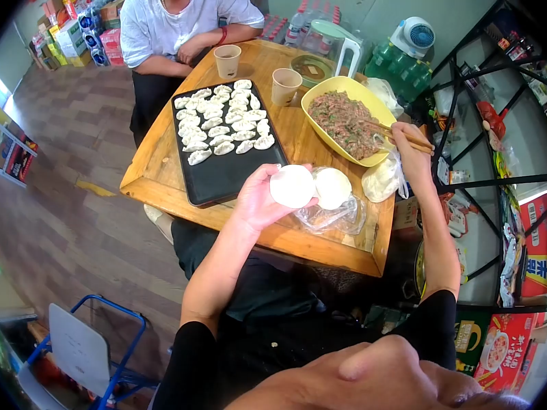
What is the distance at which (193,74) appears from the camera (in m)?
0.510

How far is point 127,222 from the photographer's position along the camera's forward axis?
3.125 ft

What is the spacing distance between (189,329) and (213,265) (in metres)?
0.132

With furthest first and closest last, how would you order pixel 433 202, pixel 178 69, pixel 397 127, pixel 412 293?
pixel 412 293, pixel 178 69, pixel 397 127, pixel 433 202

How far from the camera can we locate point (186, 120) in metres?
0.444

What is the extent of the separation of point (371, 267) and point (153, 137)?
2.019 feet

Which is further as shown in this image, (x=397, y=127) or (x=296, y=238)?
(x=296, y=238)

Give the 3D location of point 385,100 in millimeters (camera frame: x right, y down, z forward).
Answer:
(337, -319, 513)

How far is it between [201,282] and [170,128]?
0.368 m

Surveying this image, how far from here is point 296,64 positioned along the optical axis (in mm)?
552

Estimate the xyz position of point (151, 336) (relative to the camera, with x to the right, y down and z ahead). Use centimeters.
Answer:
(-66.0, 70.6, 82.1)

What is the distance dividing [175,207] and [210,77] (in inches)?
15.62

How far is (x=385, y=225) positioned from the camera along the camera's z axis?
48.1cm

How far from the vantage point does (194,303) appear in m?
0.343

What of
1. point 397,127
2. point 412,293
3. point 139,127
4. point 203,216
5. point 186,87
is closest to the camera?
point 397,127

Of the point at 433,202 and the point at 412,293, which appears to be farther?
the point at 412,293

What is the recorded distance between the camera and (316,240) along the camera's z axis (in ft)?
1.456

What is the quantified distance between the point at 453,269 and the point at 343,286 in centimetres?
76.4

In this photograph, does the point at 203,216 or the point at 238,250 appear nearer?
the point at 238,250

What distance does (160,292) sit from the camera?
0.869 meters

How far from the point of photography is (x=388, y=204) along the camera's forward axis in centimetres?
49.8

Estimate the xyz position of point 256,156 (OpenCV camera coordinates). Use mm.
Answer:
(-38, -109, 466)

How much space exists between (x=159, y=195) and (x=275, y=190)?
25.7 centimetres
